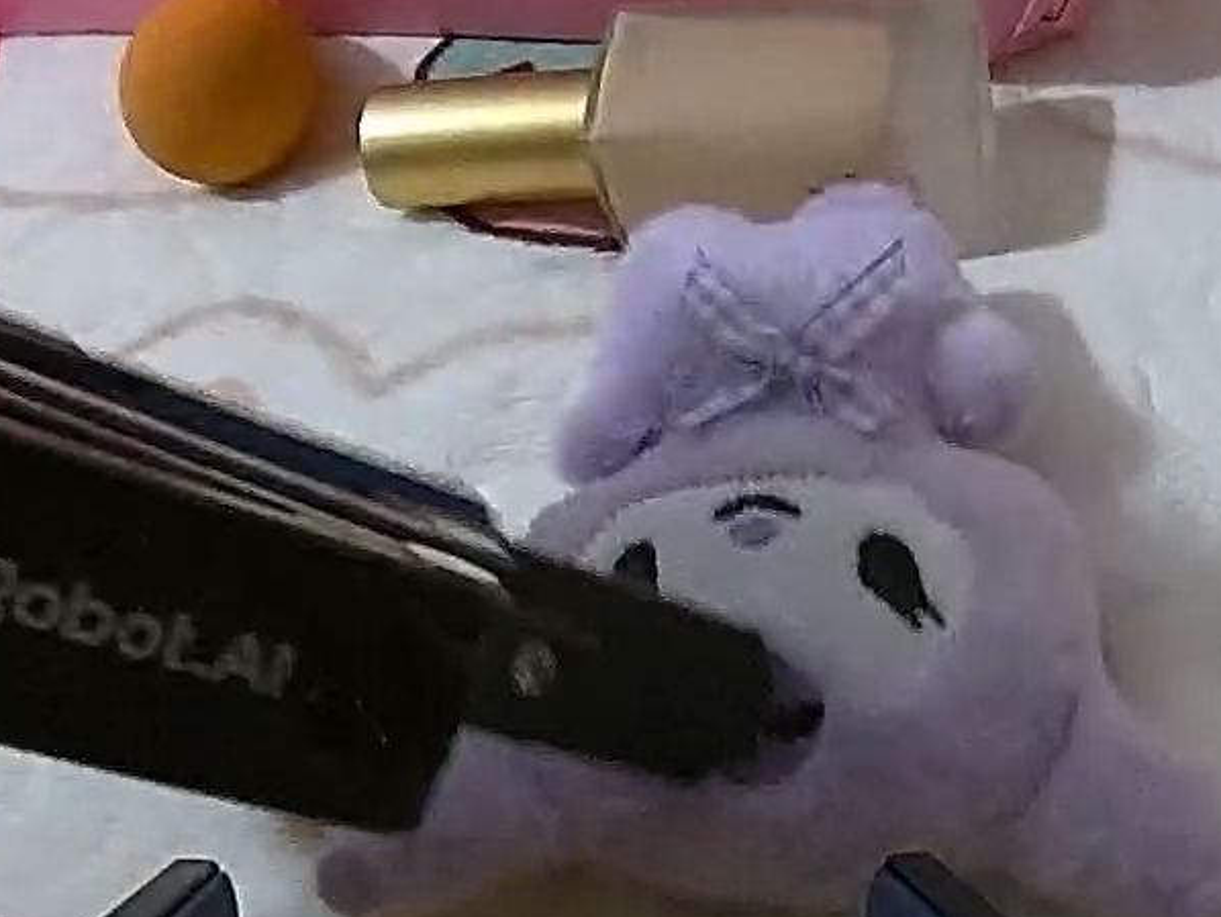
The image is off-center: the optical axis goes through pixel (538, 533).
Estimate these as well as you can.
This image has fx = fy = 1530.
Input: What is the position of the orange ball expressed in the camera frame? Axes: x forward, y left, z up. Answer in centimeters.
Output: (28.5, 6.4, 9.1)
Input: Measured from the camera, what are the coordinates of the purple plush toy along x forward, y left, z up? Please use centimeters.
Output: (17.1, -3.1, -0.6)
